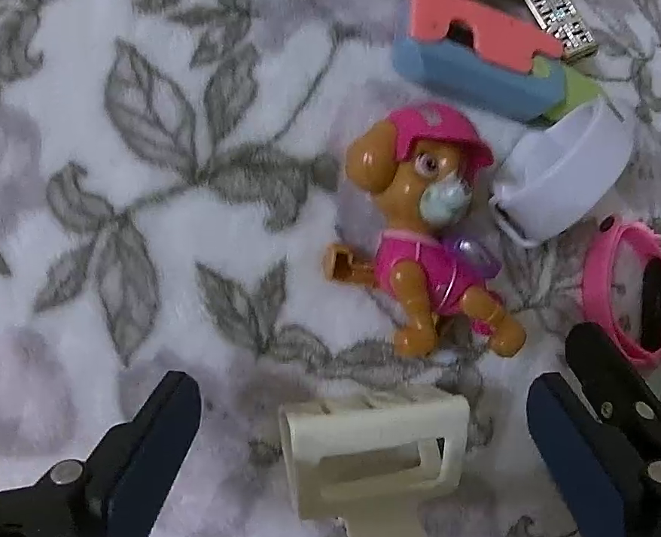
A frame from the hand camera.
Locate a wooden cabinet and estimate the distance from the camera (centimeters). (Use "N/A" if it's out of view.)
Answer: N/A
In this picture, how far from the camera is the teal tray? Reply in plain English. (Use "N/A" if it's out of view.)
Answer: N/A
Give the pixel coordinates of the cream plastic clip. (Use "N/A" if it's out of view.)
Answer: column 374, row 463
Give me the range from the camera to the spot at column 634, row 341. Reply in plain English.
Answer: That's 17.5 cm.
